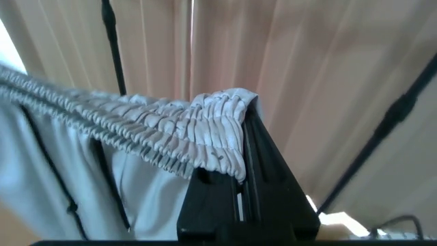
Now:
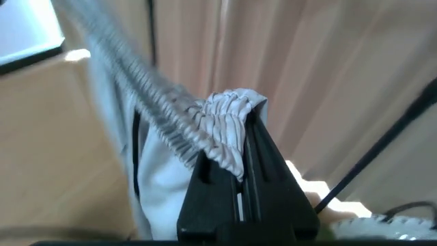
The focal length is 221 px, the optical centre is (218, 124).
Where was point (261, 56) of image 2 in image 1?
[234, 76]
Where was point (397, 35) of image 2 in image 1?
[361, 49]
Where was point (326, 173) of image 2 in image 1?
[311, 187]
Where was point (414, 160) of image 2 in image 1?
[394, 166]
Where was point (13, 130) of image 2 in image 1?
out of view
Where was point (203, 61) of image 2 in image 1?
[176, 85]
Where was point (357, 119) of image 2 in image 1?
[335, 131]
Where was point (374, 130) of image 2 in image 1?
[352, 141]
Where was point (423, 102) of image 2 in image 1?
[392, 119]
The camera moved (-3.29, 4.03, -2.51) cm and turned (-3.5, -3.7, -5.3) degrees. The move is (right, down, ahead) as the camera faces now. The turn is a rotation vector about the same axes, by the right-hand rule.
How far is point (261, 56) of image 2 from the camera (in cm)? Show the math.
In image 1: (234, 76)
Lens distortion: small
With the camera's turn undone = (234, 76) rotated by (3.5, 3.7, 5.3) degrees = (254, 64)
Shift in y = 64 − 56 = 8 px, too small to triangulate
Depth by eye ≈ 87.2 cm
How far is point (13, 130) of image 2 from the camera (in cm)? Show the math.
In image 1: out of view, so can't triangulate
Depth by eye ≈ 121.8 cm
